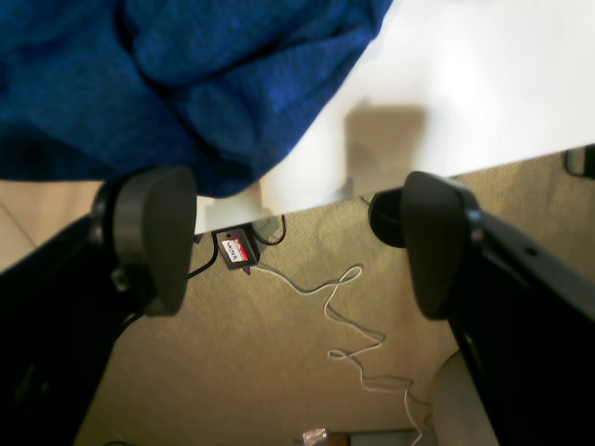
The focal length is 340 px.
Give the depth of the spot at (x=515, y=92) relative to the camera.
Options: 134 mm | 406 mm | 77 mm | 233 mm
134 mm
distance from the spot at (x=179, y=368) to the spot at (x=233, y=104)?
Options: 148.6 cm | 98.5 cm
148.6 cm
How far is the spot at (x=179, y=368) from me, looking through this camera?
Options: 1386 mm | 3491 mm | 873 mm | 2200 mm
1386 mm
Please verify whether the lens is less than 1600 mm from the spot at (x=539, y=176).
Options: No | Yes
Yes
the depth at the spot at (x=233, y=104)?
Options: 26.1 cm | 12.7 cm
12.7 cm
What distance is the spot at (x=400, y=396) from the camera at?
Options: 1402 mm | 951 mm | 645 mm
1402 mm
